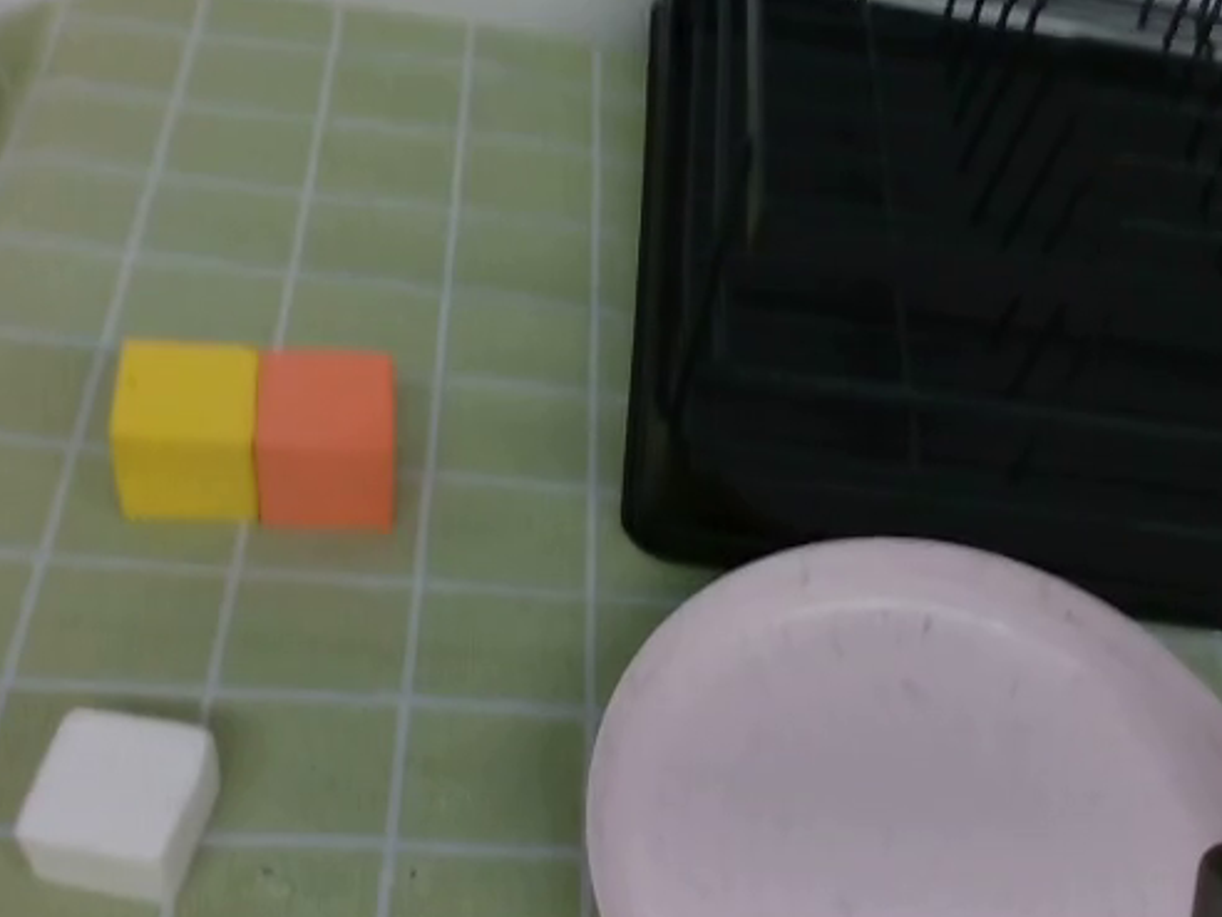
**width of the white cube? Answer in cm.**
4.1 centimeters

**Which has the larger depth value, the white cube or the plate?**
the plate

**Give an estimate of the distance between the white cube at (115, 806) and the plate at (910, 828). Answer in cm.**
20.0 centimeters

